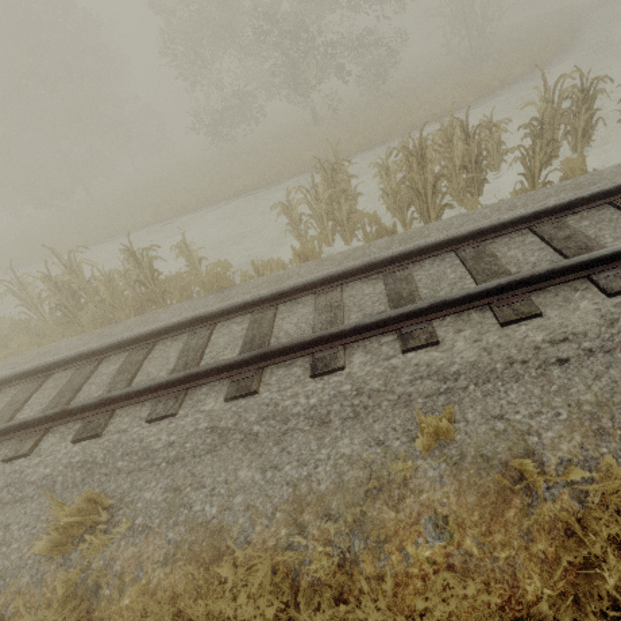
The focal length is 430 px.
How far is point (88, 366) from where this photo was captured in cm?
683

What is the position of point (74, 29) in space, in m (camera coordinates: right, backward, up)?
(-13.56, -27.75, 16.13)

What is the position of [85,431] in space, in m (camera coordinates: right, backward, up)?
(-2.64, -5.15, -1.45)

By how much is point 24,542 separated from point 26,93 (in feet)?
92.8

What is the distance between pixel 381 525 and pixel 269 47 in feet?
71.8

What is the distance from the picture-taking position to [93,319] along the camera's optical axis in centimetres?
966

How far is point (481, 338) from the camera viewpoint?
13.4ft

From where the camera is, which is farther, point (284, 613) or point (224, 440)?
point (224, 440)

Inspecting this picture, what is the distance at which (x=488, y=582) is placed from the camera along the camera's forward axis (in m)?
2.75

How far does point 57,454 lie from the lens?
5.04 m

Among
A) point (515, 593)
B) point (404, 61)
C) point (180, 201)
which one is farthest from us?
point (404, 61)

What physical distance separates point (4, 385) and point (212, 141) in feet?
66.4

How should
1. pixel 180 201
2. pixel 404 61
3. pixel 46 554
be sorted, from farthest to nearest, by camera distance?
pixel 404 61 → pixel 180 201 → pixel 46 554

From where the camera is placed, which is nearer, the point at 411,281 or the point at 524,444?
the point at 524,444

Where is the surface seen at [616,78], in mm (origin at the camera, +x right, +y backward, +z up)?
(10085, -14435, 7541)

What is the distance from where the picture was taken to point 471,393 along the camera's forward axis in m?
3.72

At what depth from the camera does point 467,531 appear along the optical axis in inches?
114

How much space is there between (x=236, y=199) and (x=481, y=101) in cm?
1089

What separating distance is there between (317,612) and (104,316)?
8.67 meters

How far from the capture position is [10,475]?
16.6ft

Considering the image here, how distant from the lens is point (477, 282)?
4.89 metres

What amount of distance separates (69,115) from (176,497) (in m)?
31.4

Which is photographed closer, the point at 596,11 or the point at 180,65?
the point at 180,65
